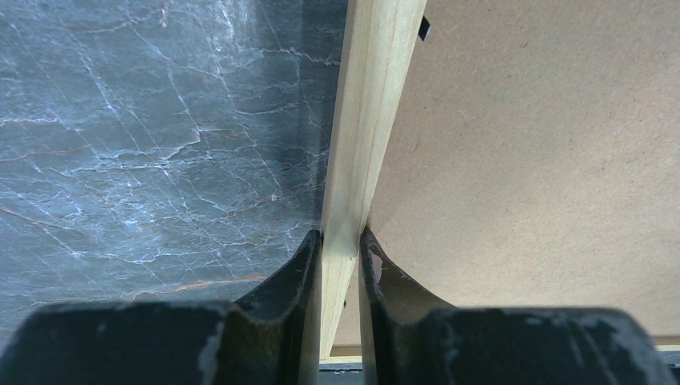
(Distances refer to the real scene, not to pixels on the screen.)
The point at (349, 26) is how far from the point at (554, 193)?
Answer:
Around 4.2 inches.
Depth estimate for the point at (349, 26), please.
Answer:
It's about 3.5 inches away.
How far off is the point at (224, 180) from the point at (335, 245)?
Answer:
Around 2.0 inches.
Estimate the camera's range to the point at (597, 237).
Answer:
It's 6.5 inches away.
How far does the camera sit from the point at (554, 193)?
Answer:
I'd say 5.4 inches.
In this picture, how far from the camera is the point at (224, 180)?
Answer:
Around 5.1 inches.
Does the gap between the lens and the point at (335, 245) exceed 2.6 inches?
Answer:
Yes.
